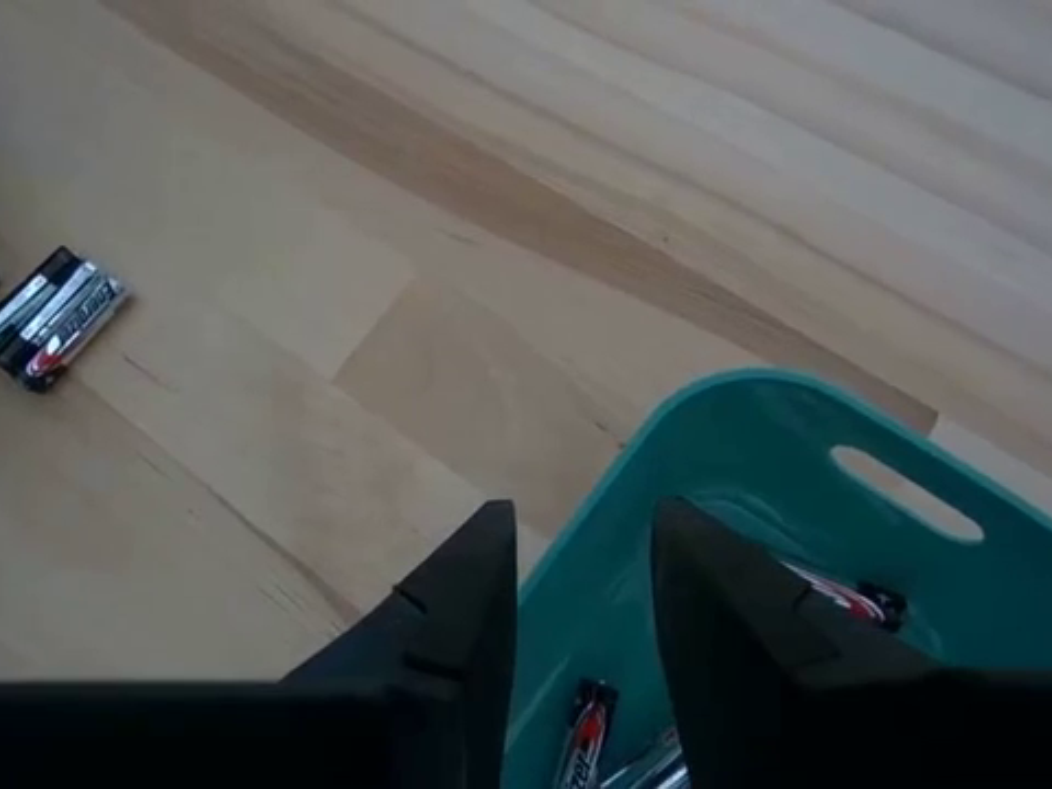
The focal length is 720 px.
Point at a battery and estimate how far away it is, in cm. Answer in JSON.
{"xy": [53, 310], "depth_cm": 22.7}
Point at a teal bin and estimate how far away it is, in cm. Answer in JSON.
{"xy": [1022, 603], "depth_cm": 14.6}
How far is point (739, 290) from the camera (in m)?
0.215
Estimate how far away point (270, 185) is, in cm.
24.4
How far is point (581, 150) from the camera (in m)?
0.236
